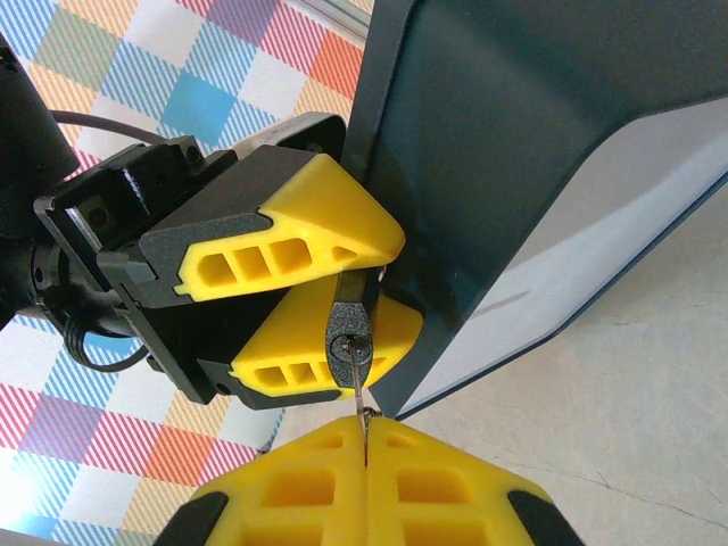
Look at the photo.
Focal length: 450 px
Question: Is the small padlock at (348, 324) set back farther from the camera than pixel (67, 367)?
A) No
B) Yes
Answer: A

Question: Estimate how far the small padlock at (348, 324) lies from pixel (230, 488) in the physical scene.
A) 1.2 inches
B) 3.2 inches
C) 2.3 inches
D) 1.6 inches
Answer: C

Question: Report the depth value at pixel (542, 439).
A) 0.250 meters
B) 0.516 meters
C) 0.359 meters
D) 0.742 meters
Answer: A

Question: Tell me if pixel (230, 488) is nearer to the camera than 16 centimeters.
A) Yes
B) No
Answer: A

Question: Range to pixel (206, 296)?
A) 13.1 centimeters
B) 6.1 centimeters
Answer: A

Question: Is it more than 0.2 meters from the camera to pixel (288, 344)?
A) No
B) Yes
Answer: A

